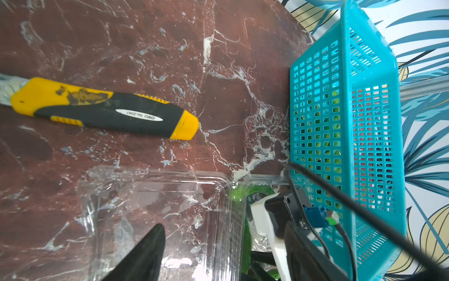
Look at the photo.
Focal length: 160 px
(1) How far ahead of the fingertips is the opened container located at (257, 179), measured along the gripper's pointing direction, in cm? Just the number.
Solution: 13.0
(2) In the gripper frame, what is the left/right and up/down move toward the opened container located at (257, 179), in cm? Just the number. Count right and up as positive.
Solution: [5.2, -7.4]
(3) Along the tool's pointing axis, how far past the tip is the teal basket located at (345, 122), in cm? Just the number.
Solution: 12.1
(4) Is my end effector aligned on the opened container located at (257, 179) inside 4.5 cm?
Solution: No
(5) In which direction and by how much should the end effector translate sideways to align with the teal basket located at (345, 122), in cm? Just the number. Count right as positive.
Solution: 15.1
